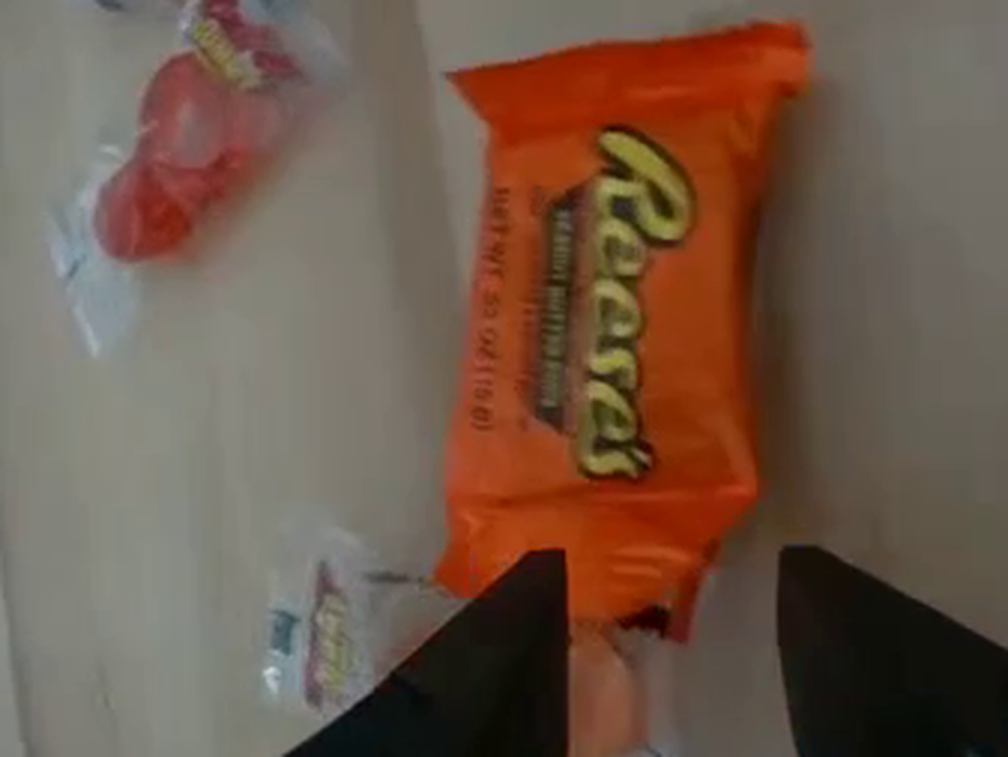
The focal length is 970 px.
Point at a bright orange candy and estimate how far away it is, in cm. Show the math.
Position in the image: (602, 459)
Opposite edges: (614, 622), (632, 47)
Span in pixels = √((632 − 614)² + (622 − 47)²) = 575 px
Actual span ≈ 7.8 cm
Distance from the camera = focal length × actual span ÷ span in pixels = 970 × 7.8 ÷ 575 = 13.2 cm
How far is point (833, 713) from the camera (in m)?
0.09
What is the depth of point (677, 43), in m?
0.13
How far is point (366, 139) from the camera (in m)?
0.17
